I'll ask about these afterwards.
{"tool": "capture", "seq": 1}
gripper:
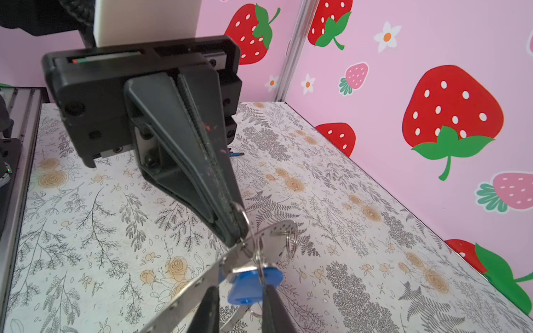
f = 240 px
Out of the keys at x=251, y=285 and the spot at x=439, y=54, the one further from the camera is the spot at x=439, y=54.
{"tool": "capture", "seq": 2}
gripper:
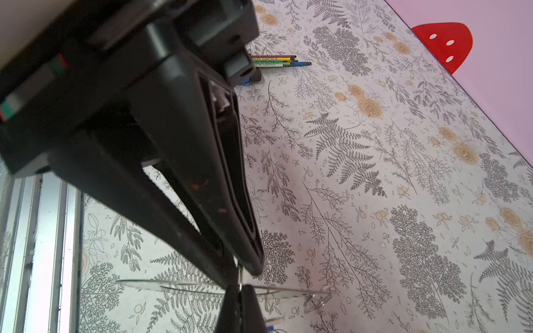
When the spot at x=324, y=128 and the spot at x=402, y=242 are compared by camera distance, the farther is the spot at x=324, y=128.
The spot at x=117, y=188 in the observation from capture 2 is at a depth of seven centimetres.
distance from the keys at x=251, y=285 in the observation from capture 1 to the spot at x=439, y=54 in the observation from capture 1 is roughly sixty-three centimetres
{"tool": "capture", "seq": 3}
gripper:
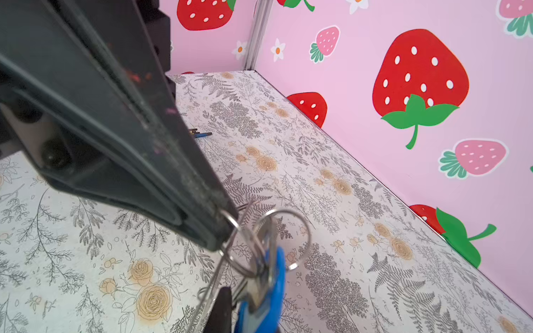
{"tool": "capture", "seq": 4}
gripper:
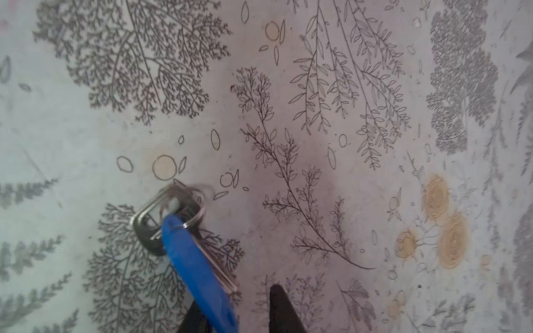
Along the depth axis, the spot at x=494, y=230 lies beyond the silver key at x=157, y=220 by thirteen centimetres.
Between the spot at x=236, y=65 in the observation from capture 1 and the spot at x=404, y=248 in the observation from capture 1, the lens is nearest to the spot at x=236, y=65 in the observation from capture 1.
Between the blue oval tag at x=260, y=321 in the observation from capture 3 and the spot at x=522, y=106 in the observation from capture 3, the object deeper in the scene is the spot at x=522, y=106 in the observation from capture 3.
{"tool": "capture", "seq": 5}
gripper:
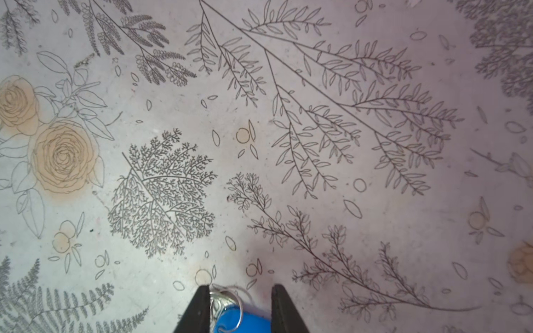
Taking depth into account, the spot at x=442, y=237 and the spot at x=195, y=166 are twelve centimetres apart.
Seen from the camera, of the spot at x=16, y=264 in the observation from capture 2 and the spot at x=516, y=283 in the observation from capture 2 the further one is the spot at x=516, y=283 in the observation from capture 2.
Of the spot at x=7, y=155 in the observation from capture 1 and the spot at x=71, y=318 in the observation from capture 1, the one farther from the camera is the spot at x=7, y=155 in the observation from capture 1.
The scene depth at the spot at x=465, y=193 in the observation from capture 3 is fifty-one centimetres.
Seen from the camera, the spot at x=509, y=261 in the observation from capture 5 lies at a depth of twelve centimetres.
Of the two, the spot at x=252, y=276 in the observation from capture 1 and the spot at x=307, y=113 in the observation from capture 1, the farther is the spot at x=307, y=113 in the observation from capture 1.
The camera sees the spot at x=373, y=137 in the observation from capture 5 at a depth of twelve centimetres.
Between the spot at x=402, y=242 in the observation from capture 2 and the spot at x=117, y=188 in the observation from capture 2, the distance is thirty-six centimetres.
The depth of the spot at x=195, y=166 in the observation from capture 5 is twelve centimetres.
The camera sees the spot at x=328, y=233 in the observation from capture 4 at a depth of thirteen centimetres.
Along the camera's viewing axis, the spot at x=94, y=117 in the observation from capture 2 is seven centimetres out.
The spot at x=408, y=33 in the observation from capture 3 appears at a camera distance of fifty-two centimetres.
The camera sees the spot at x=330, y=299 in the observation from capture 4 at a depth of thirteen centimetres.
